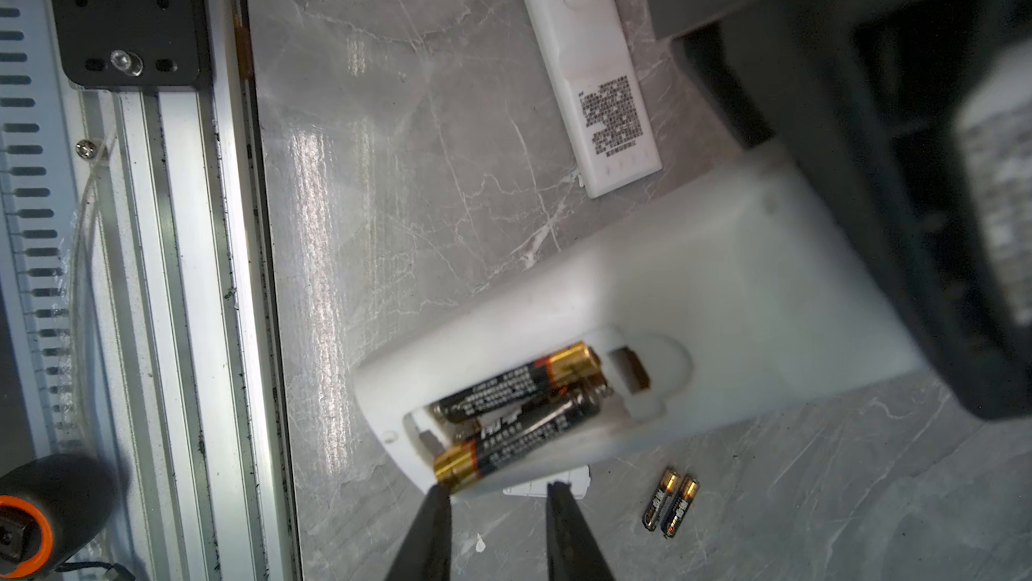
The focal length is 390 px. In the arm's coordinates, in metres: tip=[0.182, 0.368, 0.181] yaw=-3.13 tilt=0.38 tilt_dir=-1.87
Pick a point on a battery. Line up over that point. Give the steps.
Battery: at (571, 365)
Going straight down, the gripper lands at: (500, 490)
Gap right in the image ≈ 0.013 m
Gap up in the image ≈ 0.035 m
Image right, in the arm's axes = (cos(yaw), sin(yaw)) = (cos(-3.13), sin(-3.13)) = (-1.000, -0.012)
Image up, in the arm's axes = (-sin(yaw), cos(yaw)) = (0.012, -1.000)
Move = gap right · image right + gap up · image up = 0.013 · (-1.000, -0.012) + 0.035 · (0.012, -1.000) = (-0.013, -0.035) m
New position = tip + move = (0.182, 0.368) + (-0.013, -0.035) = (0.169, 0.333) m
Distance to move = √((-0.013)² + (-0.035)²) = 0.037 m
Lined up before the move (within 0.02 m)? 0.037 ≥ 0.02, so no
